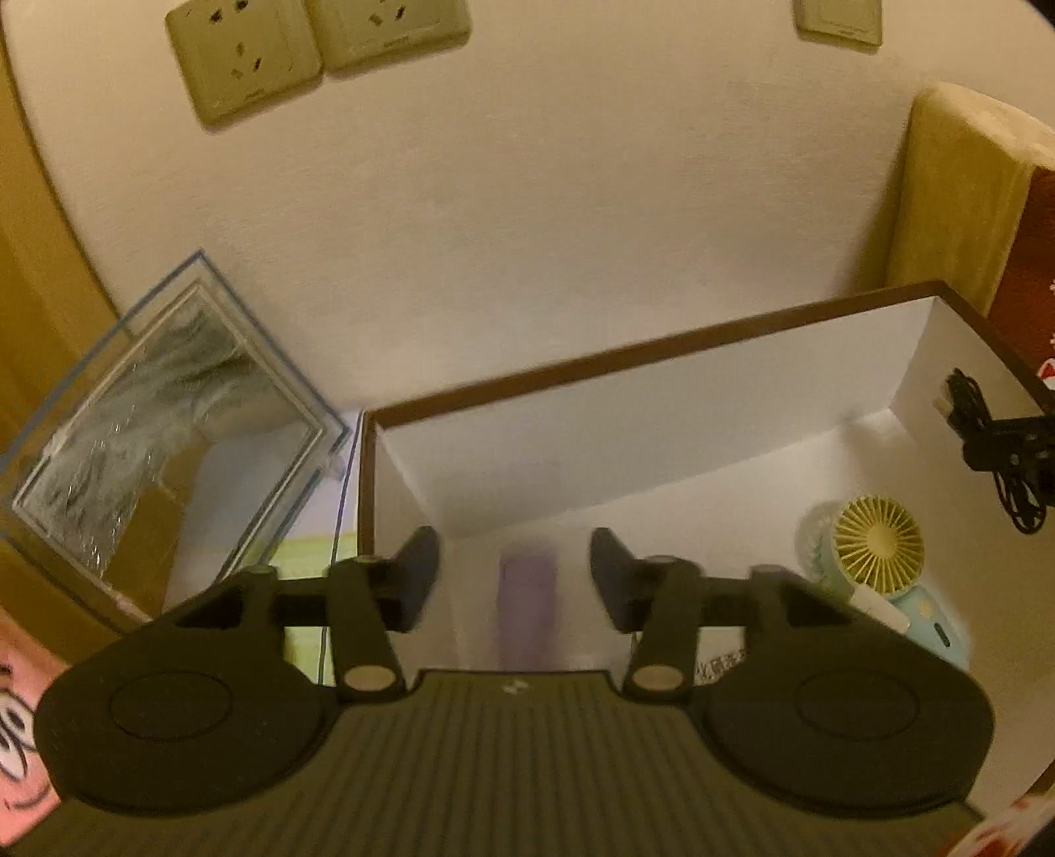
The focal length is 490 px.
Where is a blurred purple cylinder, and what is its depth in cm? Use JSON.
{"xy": [525, 609], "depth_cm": 25.0}
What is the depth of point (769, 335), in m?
0.214
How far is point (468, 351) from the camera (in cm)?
37.0
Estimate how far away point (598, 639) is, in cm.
23.7
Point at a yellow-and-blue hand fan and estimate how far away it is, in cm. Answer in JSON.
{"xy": [877, 543], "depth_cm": 20.1}
